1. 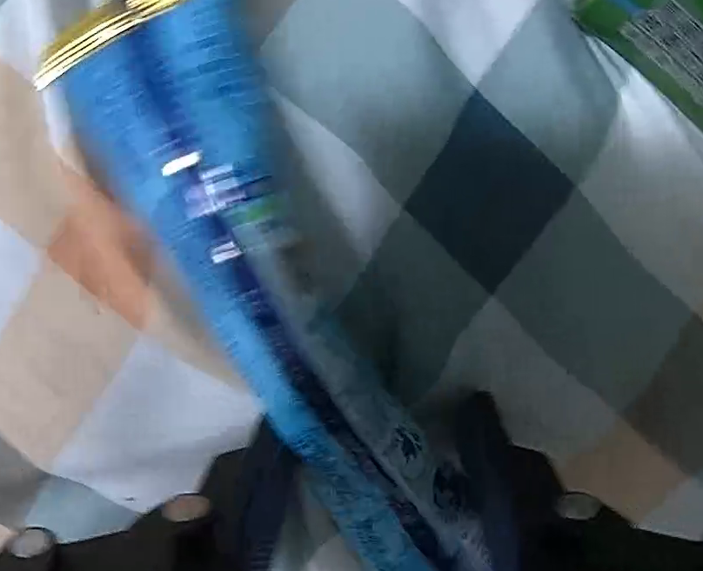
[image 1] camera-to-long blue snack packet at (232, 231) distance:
87 mm
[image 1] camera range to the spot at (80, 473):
105 mm
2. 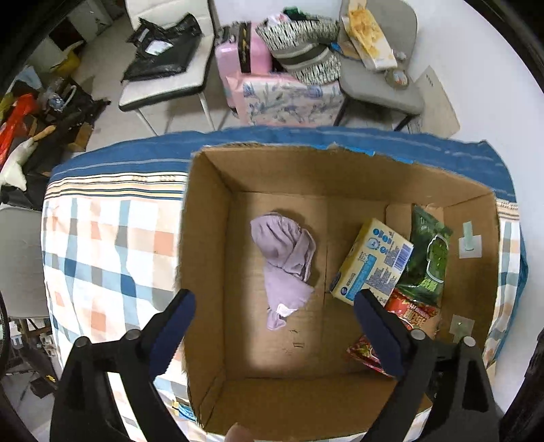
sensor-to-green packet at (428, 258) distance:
193 mm
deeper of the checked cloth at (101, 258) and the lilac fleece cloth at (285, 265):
The checked cloth
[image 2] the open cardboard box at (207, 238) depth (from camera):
181 mm
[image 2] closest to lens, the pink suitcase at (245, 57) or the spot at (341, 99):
The pink suitcase at (245, 57)
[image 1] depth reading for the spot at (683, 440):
105 mm
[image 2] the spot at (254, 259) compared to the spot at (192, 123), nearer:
The spot at (254, 259)
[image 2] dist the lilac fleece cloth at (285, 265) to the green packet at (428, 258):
168 mm
